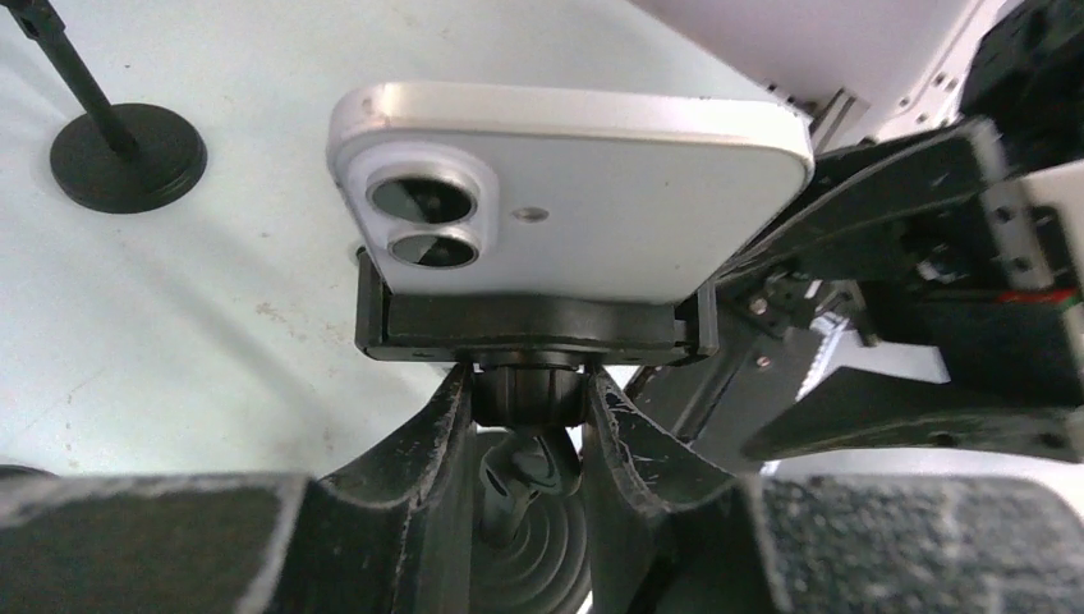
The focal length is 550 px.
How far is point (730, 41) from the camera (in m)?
0.770
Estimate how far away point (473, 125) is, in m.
0.069
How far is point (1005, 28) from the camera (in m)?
0.279
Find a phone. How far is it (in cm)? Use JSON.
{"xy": [528, 191], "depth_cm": 8.1}
